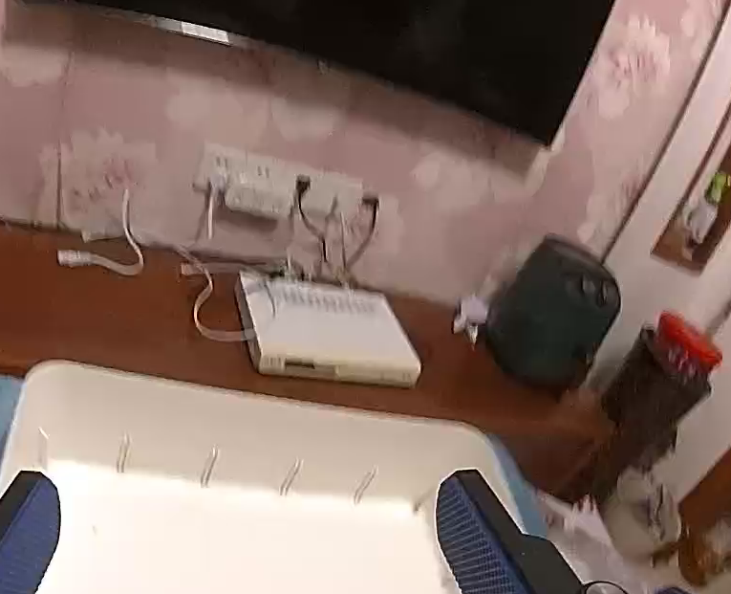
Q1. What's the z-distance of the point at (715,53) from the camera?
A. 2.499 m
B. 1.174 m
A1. B

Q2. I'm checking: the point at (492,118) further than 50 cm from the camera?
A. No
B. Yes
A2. B

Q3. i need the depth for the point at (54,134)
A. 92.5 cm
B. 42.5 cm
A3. A

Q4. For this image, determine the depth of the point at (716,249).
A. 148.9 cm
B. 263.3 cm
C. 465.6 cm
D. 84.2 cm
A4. A

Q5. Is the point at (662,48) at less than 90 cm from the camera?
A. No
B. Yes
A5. A

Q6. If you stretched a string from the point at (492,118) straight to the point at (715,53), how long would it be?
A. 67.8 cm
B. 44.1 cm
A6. A

